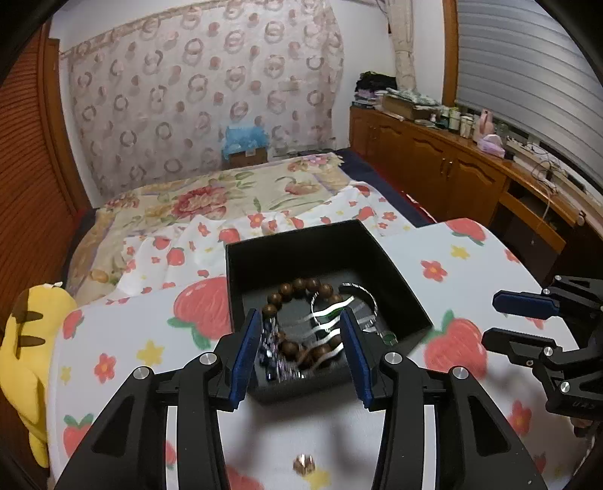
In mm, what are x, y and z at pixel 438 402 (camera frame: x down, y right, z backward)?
(53, 50, -61)

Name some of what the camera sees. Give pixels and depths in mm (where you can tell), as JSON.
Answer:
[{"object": "black open box", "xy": [241, 279], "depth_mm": 213}, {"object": "wooden cabinet", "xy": [452, 170], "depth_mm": 1078}, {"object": "small gold ring", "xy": [303, 464]}, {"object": "silver bangle", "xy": [358, 298]}, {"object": "yellow plush toy", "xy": [26, 339]}, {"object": "dark sparkly bracelet", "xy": [273, 351]}]

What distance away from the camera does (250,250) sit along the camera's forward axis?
7.98 inches

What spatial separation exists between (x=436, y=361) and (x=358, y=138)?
214.2cm

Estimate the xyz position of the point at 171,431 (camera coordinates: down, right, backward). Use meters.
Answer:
(0.141, -0.105, -0.125)

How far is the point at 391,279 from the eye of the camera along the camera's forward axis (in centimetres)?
17.8

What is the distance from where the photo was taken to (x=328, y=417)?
142 millimetres

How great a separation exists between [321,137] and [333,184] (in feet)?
3.574

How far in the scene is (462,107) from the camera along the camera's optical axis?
3.895 feet

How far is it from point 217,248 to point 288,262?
51.5 centimetres

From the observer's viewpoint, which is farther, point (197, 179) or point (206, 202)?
point (197, 179)

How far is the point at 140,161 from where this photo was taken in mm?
1452

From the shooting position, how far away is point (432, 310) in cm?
20.6

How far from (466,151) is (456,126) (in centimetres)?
43.7

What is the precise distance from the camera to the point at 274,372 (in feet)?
0.531

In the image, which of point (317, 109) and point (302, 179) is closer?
point (302, 179)

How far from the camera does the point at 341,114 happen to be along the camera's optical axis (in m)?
1.828

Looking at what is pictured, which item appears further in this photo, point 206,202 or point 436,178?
point 436,178
